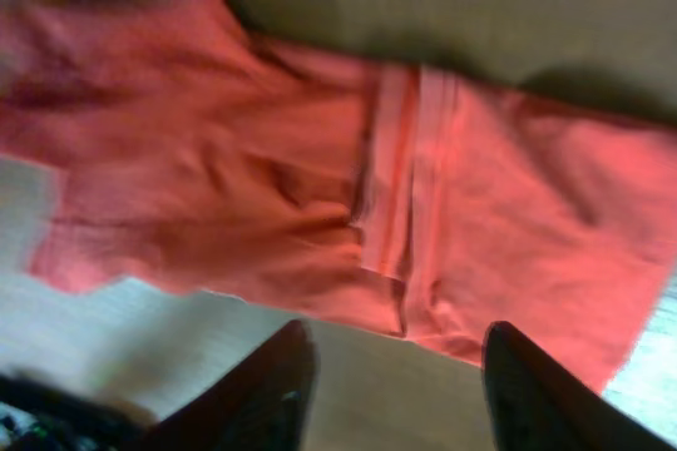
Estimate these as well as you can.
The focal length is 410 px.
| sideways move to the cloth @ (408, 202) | right 5 mm |
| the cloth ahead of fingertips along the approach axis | 136 mm |
